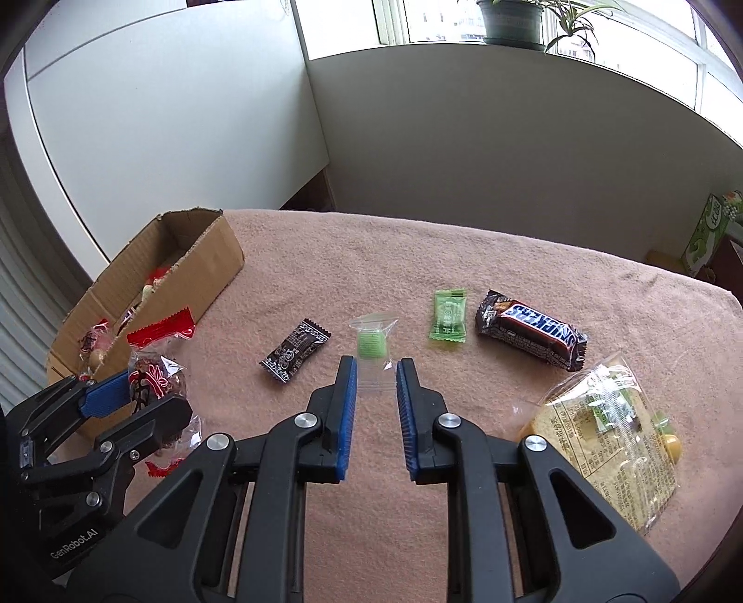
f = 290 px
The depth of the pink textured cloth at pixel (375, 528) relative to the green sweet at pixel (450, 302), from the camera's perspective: closer.
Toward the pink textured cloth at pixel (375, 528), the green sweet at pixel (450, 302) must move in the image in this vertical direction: down.
